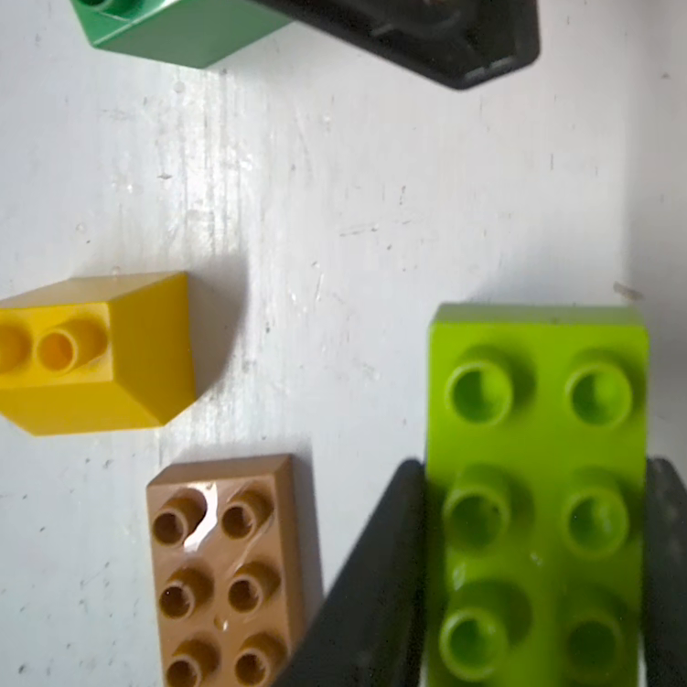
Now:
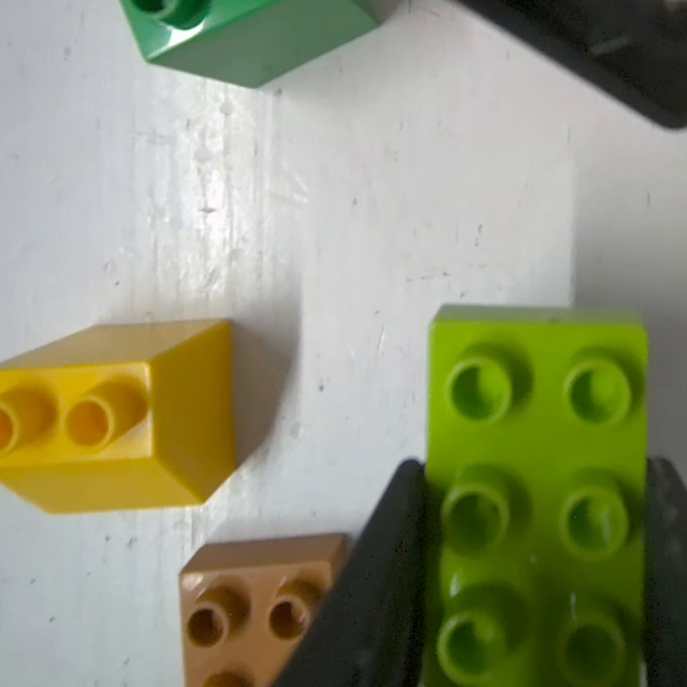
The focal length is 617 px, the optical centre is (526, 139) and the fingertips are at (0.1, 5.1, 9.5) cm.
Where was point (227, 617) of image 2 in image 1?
[186, 520]
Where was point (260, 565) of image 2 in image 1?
[216, 479]
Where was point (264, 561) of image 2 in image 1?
[220, 476]
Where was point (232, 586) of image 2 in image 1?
[191, 495]
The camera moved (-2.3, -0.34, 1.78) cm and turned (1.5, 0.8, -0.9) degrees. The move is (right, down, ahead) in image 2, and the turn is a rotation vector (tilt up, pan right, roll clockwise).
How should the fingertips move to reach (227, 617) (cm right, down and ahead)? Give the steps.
Match in image 1: (186, 520)
Lens distortion: small
Without the rotation = (186, 520) rotated by (-1.5, -0.8, 0.9) degrees = (163, 540)
Disparity in y = 540 - 617 = -77 px
Pixels from centre = 540 - 139 = 401 px
Depth = (focal length · move down - pixels from centre · move ahead) / disparity = (617 · (-0.34) - 401 · 1.78) / (-77) = (-209.78 - 713.78) / (-77) = -923.56 / (-77) = 12.0 cm
Right of the camera ≈ -5.8 cm
Down from the camera ≈ 8.7 cm
From the fingertips = (right, down, depth) - fingertips = (-5.8, 8.7, 12.0) - (0.1, 5.1, 9.5) = (-5.9, 3.6, 2.5) cm
If I closed now, would that point be between the fingertips? no
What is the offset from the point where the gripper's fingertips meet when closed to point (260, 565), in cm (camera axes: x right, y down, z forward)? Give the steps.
Match in image 1: (216, 479)
Lens distortion: small
Without the rotation = (216, 479) rotated by (-1.5, -0.8, 0.9) degrees = (195, 498)
Disparity in y = 498 - 565 = -67 px
Pixels from centre = 498 - 139 = 359 px
Depth = (focal length · move down - pixels from centre · move ahead) / disparity = (617 · (-0.34) - 359 · 1.78) / (-67) = (-209.78 - 639.02) / (-67) = -848.8 / (-67) = 12.7 cm
Right of the camera ≈ -5.5 cm
Down from the camera ≈ 8.2 cm
From the fingertips = (right, down, depth) - fingertips = (-5.5, 8.2, 12.7) - (0.1, 5.1, 9.5) = (-5.6, 3.1, 3.2) cm
If I closed now, would that point be between the fingertips? no
